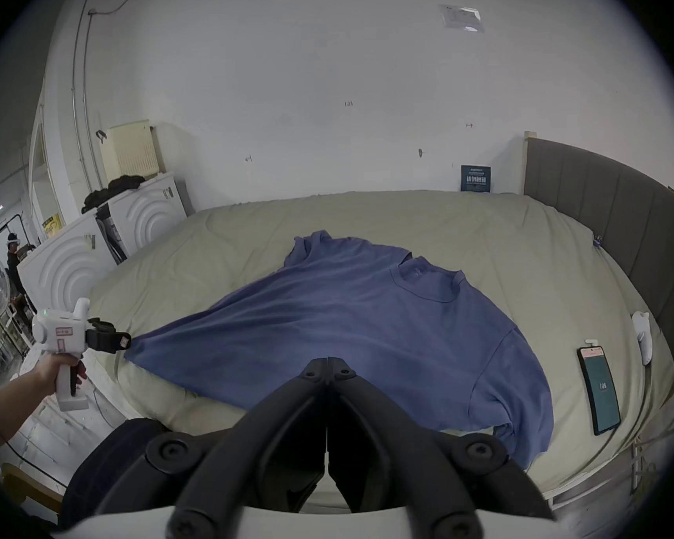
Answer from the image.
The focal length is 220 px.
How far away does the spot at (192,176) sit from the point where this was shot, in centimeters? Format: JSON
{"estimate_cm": 130.6}
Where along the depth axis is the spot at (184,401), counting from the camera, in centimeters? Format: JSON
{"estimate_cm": 25.4}
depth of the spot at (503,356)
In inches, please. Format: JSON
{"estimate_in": 9.7}
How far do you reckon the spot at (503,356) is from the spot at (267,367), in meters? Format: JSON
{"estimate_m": 0.346}
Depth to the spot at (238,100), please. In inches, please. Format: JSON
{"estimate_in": 38.1}
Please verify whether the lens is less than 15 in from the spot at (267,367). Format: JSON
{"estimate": true}
